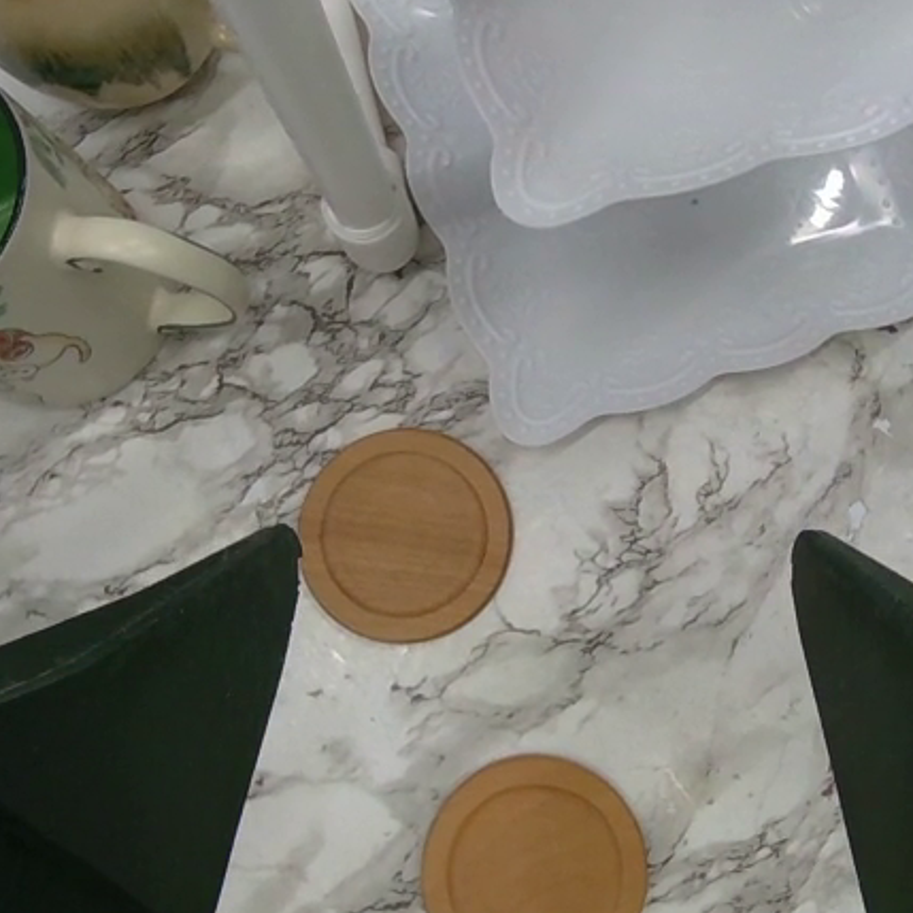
the round brown coaster at (407, 520) left-right relation to gripper	left
the beige mug at (94, 13) left-right offset (millimetres; count right as positive)	-174
distance, fingertips to the green-lined mug at (37, 294) (millimetres)	231
